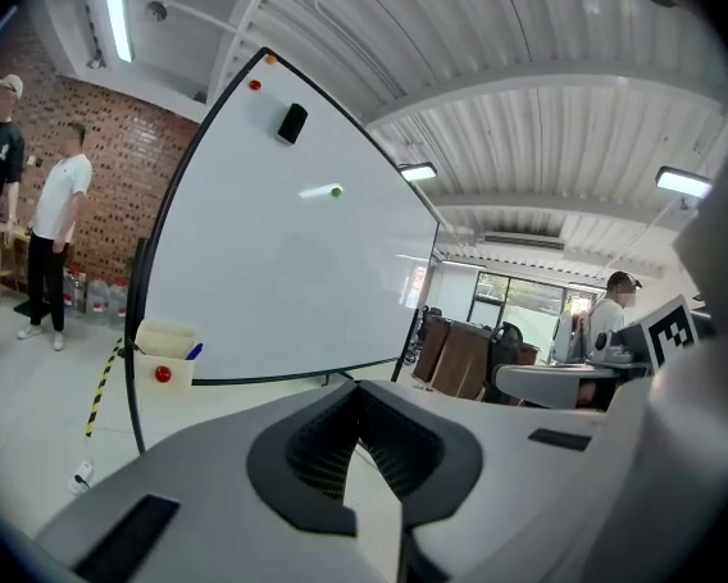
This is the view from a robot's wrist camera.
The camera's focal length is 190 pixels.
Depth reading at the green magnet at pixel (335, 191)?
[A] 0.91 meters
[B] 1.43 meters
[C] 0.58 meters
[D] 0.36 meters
[C] 0.58 meters
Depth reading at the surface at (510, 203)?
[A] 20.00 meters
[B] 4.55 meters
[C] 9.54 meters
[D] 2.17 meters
[D] 2.17 meters
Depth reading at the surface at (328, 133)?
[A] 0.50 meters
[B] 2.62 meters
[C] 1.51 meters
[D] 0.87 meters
[A] 0.50 meters
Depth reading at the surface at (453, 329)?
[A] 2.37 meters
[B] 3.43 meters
[A] 2.37 meters
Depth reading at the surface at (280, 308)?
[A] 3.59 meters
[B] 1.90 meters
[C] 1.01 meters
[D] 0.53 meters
[D] 0.53 meters
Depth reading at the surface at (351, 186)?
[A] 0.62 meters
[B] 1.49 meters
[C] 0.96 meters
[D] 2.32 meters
[A] 0.62 meters
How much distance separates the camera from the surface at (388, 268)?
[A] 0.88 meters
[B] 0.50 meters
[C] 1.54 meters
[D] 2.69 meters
[A] 0.88 meters
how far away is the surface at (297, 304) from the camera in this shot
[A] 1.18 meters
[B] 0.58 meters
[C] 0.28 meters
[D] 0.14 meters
[B] 0.58 meters
